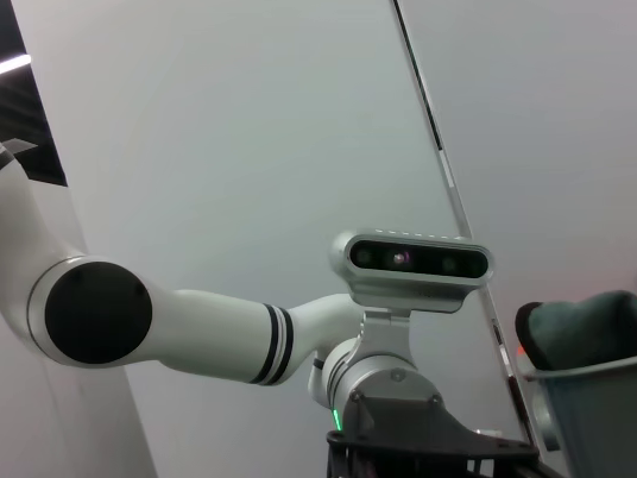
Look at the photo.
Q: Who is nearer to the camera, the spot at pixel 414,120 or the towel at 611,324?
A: the towel at 611,324
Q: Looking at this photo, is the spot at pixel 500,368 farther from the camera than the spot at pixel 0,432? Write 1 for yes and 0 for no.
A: 0
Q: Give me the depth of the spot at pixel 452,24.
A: 68.1 cm
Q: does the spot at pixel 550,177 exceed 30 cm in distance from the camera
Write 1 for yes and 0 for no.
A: 1
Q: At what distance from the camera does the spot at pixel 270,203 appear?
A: 71.6 cm
